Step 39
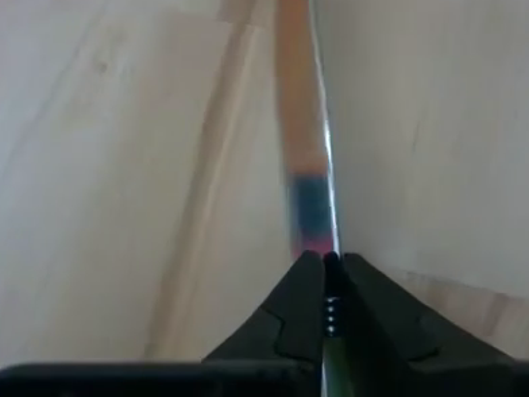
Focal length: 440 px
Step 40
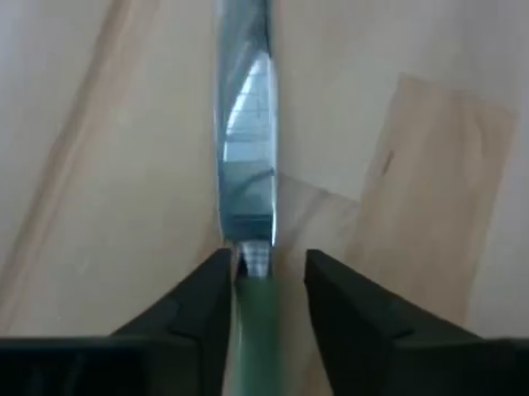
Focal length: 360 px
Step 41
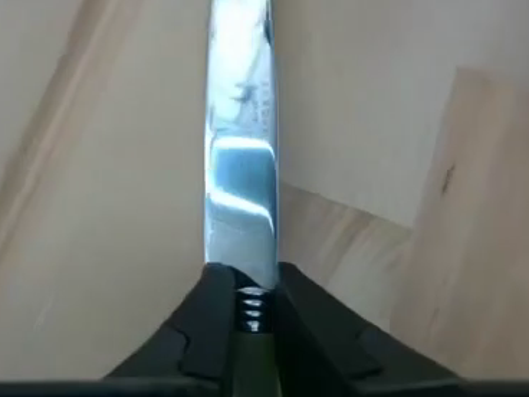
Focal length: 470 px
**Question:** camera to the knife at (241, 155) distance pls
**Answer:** 0.092 m, roughly.

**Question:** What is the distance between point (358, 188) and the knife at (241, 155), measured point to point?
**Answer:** About 0.025 m apart.

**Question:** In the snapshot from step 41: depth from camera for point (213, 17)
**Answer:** Estimated at 0.098 m.

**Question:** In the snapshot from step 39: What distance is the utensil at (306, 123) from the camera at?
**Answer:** Looks like 0.113 m.

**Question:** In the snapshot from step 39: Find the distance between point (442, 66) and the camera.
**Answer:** 0.111 m from the camera.

